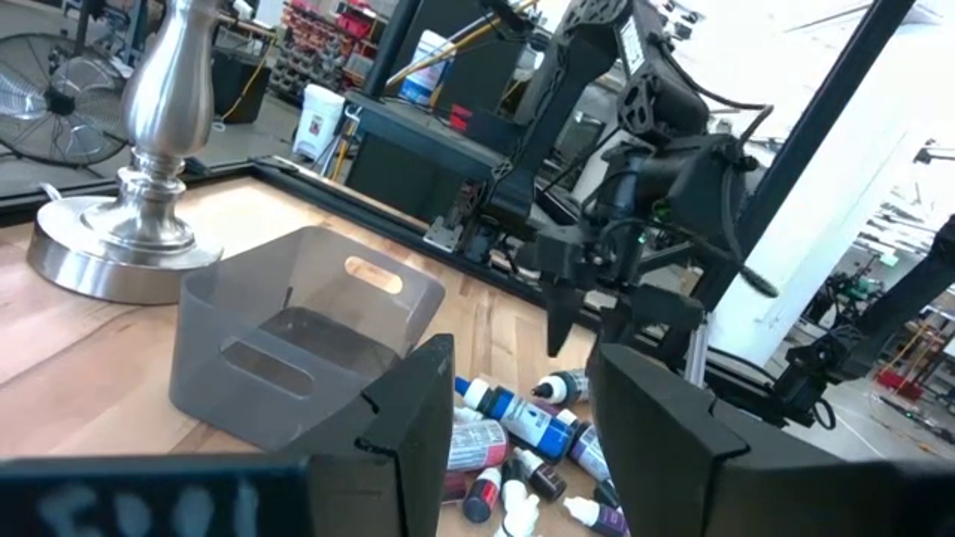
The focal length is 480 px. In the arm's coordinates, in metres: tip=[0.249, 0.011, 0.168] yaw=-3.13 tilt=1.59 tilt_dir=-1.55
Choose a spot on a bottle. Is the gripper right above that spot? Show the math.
Bottle: pixel (525, 419)
Going straight down, the gripper lands: below the picture
Offset right in the picture ≈ 0.101 m
Offset up in the picture ≈ 0.237 m
Picture right, in the arm's axes = (cos(yaw), sin(yaw)) = (cos(-3.13), sin(-3.13)) = (-1.000, -0.012)
Picture up, in the arm's axes = (-sin(yaw), cos(yaw)) = (0.012, -1.000)
Move = offset right × picture right + offset up × picture up = 0.101 × (-1.000, -0.012) + 0.237 × (0.012, -1.000) = (-0.098, -0.238) m
Goal = tip + move = (0.249, 0.011) + (-0.098, -0.238) = (0.151, -0.227) m
Distance to move = √((-0.098)² + (-0.238)²) = 0.257 m
Lined up (within 0.02 m)? 0.257 ≥ 0.02, so no
